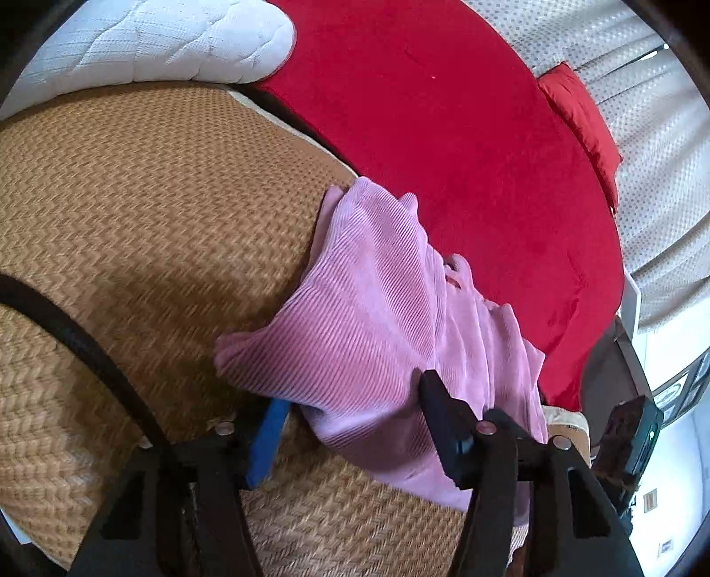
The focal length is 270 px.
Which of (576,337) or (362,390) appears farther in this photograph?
(576,337)

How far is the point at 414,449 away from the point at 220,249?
6.15 inches

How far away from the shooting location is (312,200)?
0.793ft

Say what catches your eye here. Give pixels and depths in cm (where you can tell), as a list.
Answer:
- woven straw mat (133, 222): 11.0 cm
- black cable (80, 342)
- red cushion (581, 129)
- dotted curtain (657, 147)

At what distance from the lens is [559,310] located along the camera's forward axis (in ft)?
1.744

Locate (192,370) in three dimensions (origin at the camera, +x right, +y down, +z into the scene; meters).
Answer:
(-0.075, 0.030, 0.109)

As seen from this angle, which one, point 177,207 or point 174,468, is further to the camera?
point 177,207

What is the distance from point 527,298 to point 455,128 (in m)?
0.402

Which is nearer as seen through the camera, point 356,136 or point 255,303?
point 255,303

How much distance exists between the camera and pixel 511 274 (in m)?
0.517

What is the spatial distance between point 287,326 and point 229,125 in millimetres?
235

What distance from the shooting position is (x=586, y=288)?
0.507m

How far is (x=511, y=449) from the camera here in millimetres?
66

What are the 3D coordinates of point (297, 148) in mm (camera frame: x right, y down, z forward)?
(-71, -193, 291)

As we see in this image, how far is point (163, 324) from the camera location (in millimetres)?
107

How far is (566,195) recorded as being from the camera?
1.424 feet

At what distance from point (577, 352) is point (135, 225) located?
91.6 centimetres

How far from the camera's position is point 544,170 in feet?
1.430
